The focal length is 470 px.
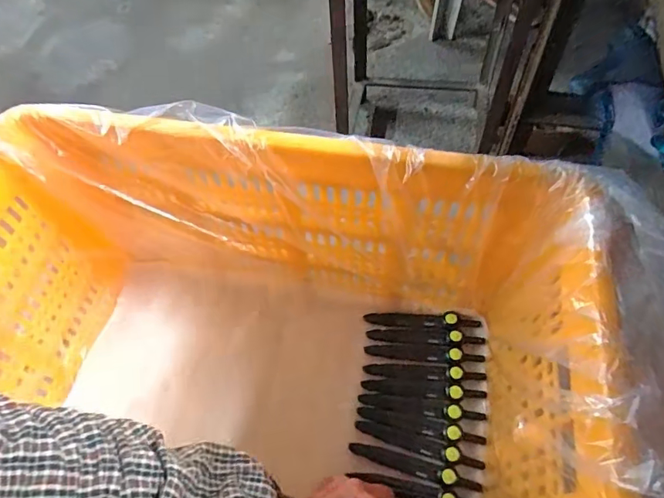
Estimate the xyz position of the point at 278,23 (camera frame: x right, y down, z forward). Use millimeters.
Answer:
(-155, -650, 1367)

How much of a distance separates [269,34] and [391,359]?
1.158 m

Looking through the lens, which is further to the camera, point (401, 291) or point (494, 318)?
point (401, 291)

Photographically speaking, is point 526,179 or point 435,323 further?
point 435,323

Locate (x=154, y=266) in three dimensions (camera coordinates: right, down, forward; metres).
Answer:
(-0.217, 0.021, 0.576)

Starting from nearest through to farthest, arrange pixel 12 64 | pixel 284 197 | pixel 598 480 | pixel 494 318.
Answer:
pixel 598 480 → pixel 284 197 → pixel 494 318 → pixel 12 64

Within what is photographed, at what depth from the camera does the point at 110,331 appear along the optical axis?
1.838 feet

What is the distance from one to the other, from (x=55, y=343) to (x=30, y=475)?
0.868 feet

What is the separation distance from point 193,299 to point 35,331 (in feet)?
0.554

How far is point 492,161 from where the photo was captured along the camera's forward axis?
1.172ft

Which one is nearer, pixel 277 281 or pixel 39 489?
pixel 39 489

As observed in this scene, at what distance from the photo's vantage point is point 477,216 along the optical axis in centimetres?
40.2

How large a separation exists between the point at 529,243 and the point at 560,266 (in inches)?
2.81

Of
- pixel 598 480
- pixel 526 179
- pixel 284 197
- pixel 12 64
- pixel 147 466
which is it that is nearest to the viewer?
pixel 598 480

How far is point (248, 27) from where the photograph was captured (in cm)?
137.3

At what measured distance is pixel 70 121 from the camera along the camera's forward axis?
0.405m

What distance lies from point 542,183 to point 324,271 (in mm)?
255

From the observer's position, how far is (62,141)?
422mm

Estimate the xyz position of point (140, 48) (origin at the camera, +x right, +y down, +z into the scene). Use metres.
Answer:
(-0.564, -0.591, 1.396)

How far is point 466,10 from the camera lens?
53.83 inches

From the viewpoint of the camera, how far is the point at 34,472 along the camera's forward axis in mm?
256

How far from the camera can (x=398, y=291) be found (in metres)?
0.534

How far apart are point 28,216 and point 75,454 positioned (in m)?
0.248
